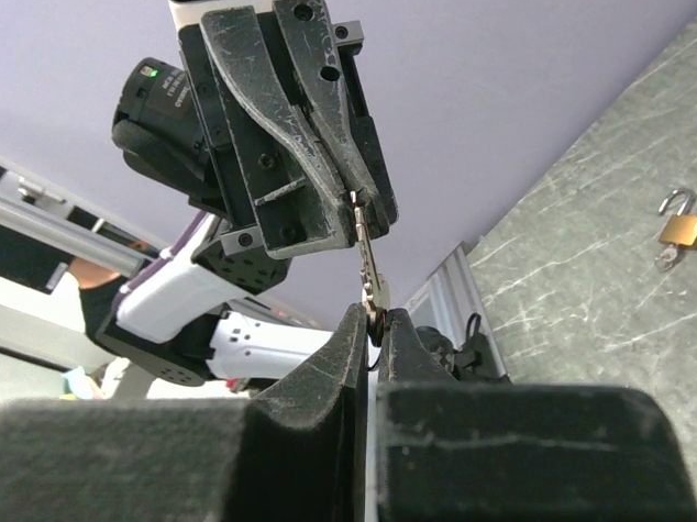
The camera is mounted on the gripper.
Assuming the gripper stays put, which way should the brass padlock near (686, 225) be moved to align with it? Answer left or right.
left

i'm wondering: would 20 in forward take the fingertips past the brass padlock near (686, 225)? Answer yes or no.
yes

